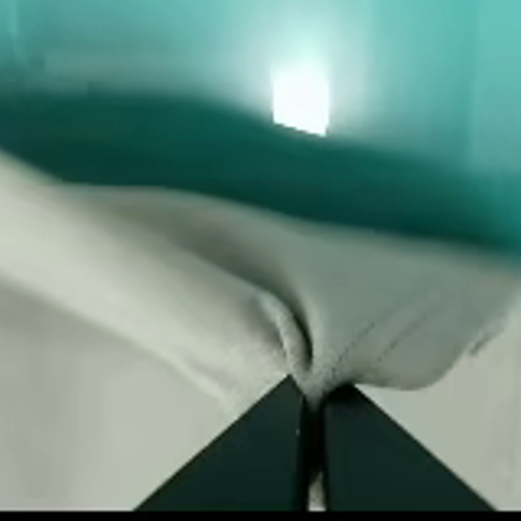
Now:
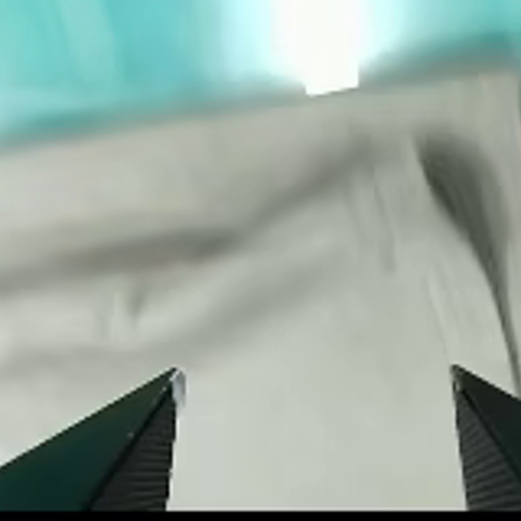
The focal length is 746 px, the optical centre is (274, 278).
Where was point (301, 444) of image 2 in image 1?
out of view
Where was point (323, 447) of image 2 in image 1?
out of view
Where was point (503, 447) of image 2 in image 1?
on the gripper
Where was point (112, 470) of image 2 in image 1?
on the gripper
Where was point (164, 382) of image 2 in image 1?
on the gripper
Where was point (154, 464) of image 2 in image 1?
on the gripper
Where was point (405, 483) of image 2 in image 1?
out of view
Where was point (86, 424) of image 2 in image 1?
on the gripper
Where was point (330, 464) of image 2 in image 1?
out of view
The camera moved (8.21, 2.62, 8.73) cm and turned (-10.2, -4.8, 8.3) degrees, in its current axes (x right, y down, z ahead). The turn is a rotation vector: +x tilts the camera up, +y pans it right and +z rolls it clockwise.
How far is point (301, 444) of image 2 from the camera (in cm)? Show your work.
Same point in image 1: out of view, so can't triangulate
Estimated depth: about 29.8 cm
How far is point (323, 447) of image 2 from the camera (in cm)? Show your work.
Same point in image 1: out of view, so can't triangulate
Estimated depth: about 29.4 cm
